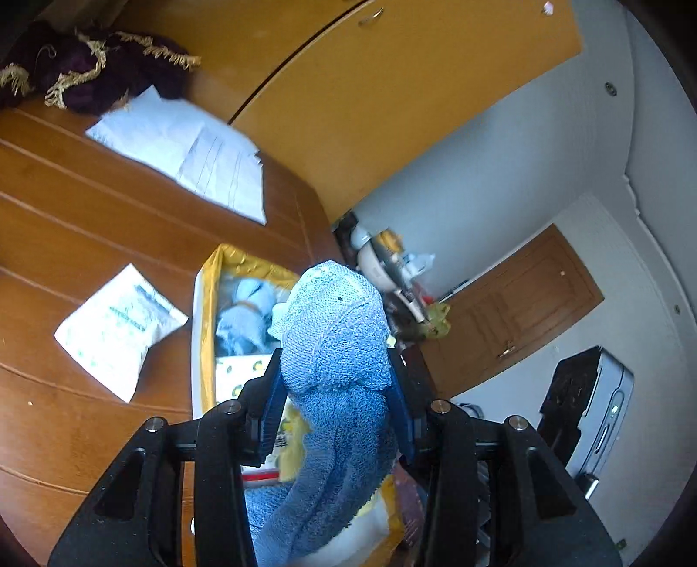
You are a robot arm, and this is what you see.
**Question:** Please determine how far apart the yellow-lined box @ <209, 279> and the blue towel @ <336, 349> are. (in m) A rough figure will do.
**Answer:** 0.12 m

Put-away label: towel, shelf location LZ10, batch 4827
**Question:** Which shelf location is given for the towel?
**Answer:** The shelf location for the towel is LZ10.

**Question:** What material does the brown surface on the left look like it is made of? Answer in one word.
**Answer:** Wood

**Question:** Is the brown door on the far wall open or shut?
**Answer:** The brown door is shut.

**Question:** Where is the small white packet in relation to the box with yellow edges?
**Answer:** The white packet is next to the box.

